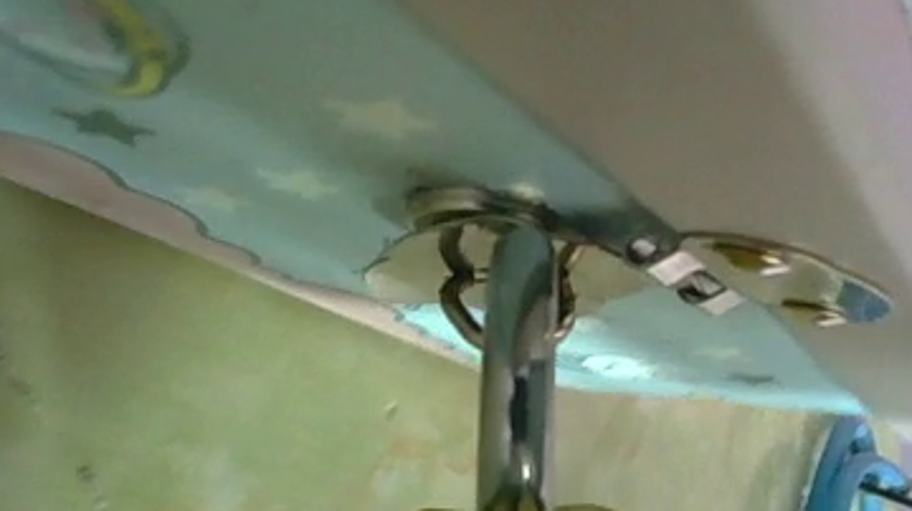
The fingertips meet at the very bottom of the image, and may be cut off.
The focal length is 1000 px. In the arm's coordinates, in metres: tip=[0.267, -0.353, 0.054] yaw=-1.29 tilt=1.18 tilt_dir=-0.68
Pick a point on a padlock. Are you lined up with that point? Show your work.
Padlock: at (513, 385)
Where the gripper would land if lowered straight down: (213, 448)
Error right in the picture ≈ -0.012 m (as if seen from straight overhead; perspective puts the point's pixel right of the landing spot)
Error up in the picture ≈ 0.013 m
Picture right, in the arm's axes = (cos(yaw), sin(yaw)) = (cos(-1.29), sin(-1.29)) = (0.277, -0.961)
Picture up, in the arm's axes = (-sin(yaw), cos(yaw)) = (0.961, 0.277)
Move = error right × picture right + error up × picture up = -0.012 × (0.277, -0.961) + 0.013 × (0.961, 0.277) = (0.009, 0.015) m
New position = tip + move = (0.267, -0.353) + (0.009, 0.015) = (0.276, -0.338) m
Distance to move = √(0.009² + 0.015²) = 0.017 m
Lined up (within 0.02 m)? 0.017 < 0.02, so yes
